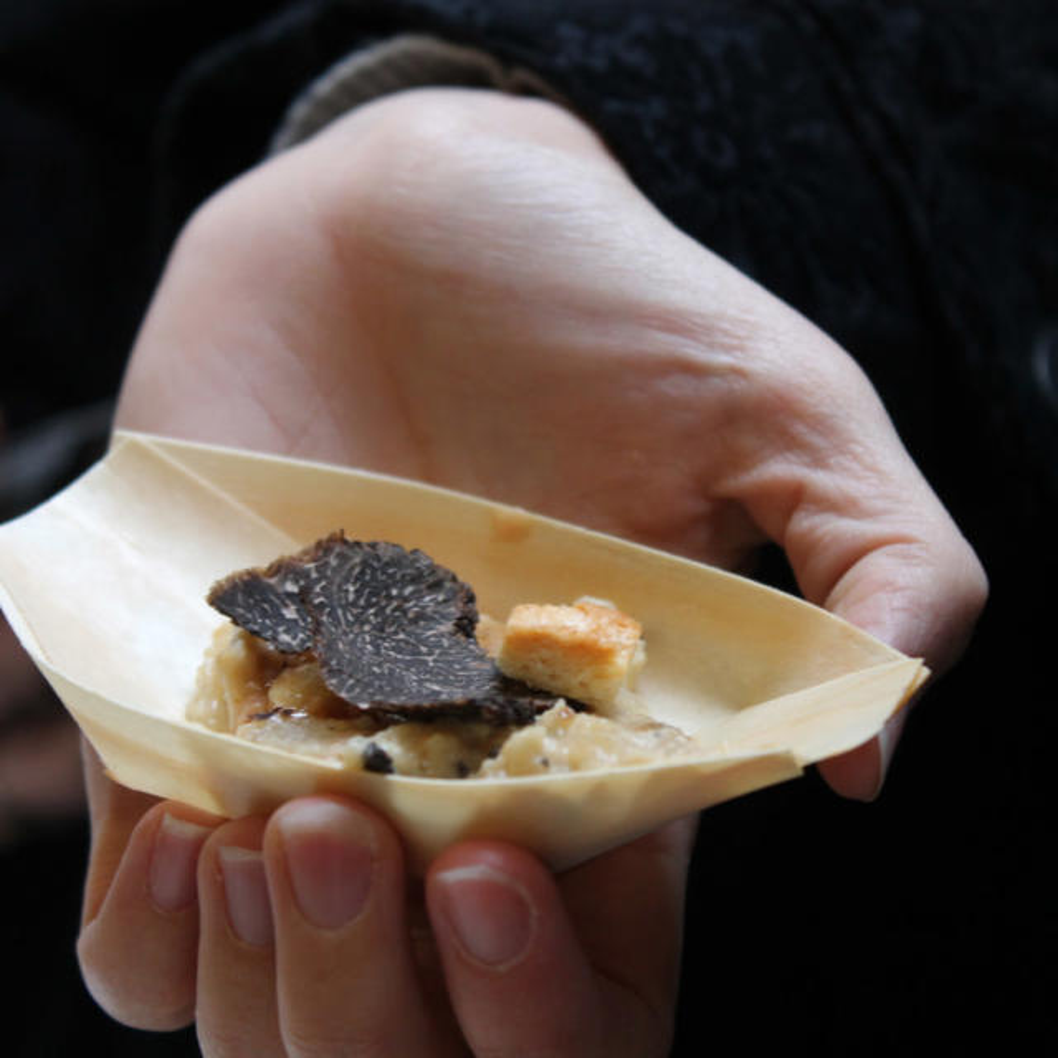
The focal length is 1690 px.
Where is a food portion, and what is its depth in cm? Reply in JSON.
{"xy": [422, 673], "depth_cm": 18.7}
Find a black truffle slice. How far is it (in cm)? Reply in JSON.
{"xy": [381, 632], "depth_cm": 19.5}
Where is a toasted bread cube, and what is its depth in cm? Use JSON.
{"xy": [572, 650], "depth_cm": 18.6}
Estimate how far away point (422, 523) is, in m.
0.22
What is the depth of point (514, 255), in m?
0.23
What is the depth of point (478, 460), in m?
0.24
